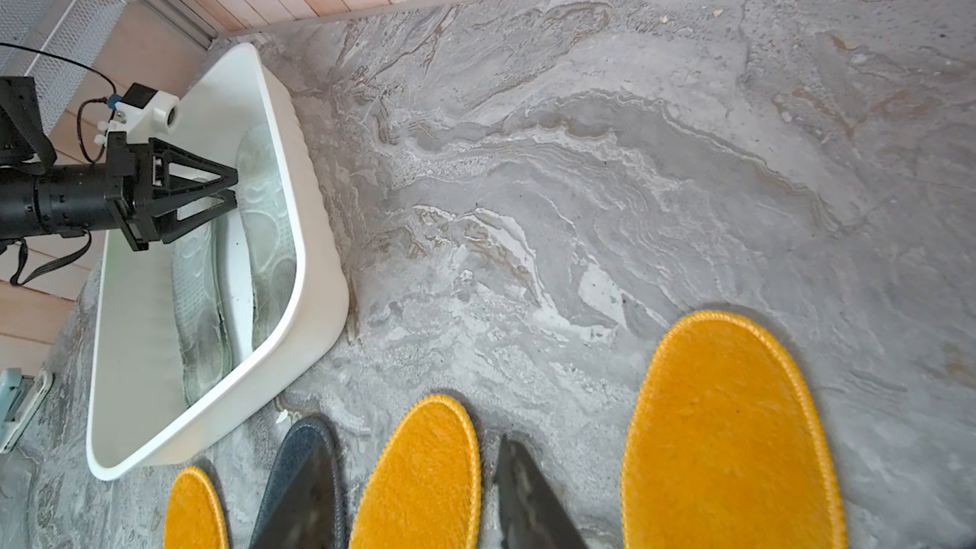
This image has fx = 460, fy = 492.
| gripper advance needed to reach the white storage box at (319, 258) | 21.7 centimeters |
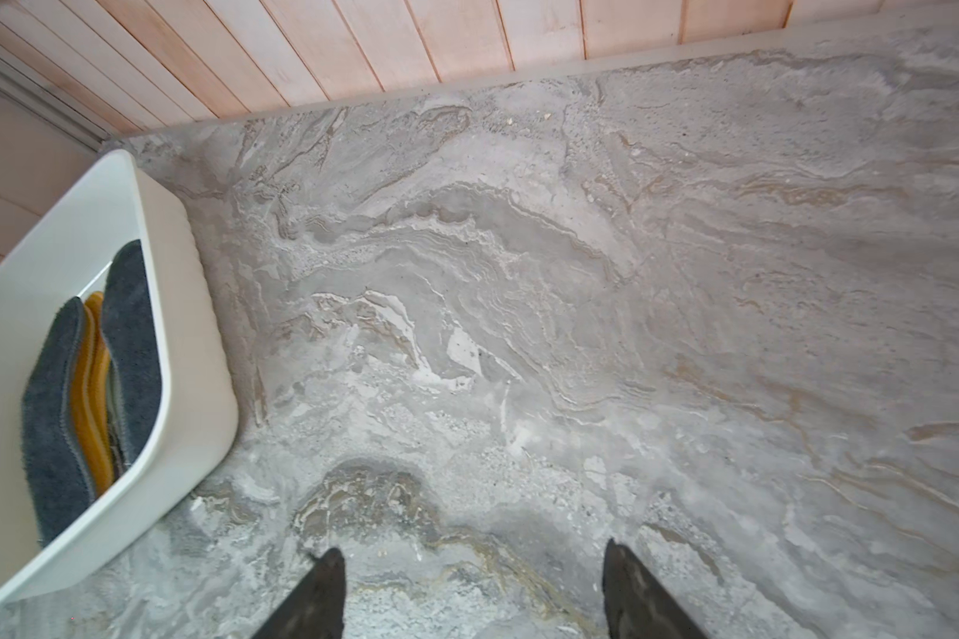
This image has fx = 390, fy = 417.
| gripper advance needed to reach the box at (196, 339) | 22.2 centimeters |
